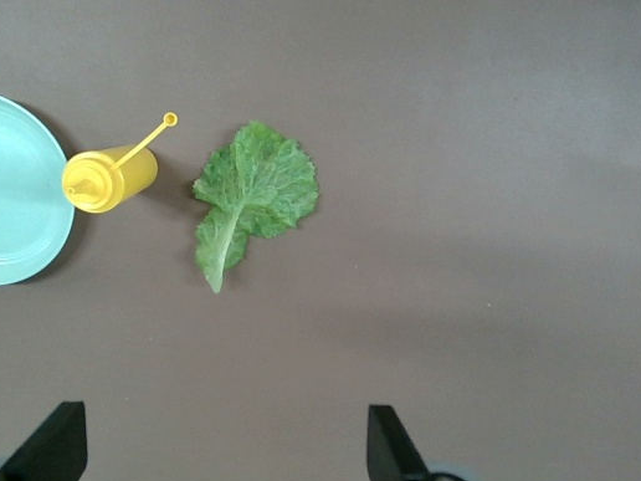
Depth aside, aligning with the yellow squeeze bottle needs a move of 4.2 in to the left and 3.3 in up.
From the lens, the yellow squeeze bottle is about 13.9 in away.
